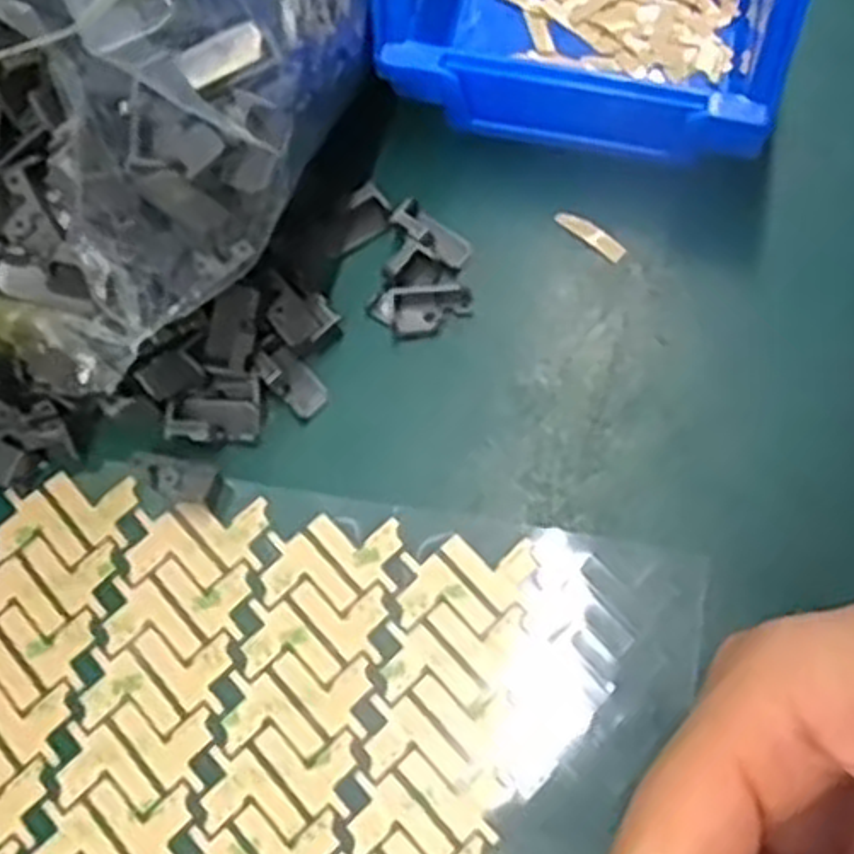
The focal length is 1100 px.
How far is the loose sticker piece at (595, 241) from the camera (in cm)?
30.3
